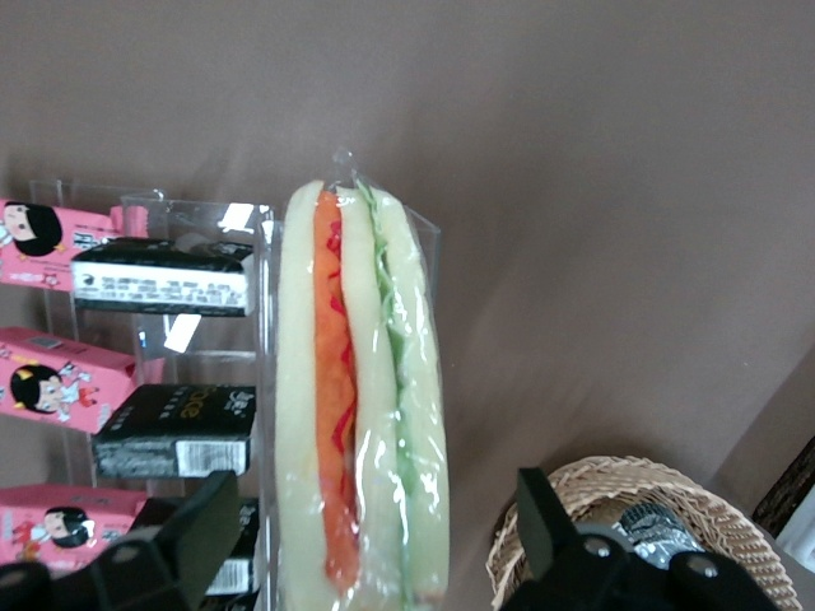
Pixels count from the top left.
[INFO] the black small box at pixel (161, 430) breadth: 6.9 cm
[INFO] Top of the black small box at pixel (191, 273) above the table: 14.4 cm
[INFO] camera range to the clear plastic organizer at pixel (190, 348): 35.4 cm
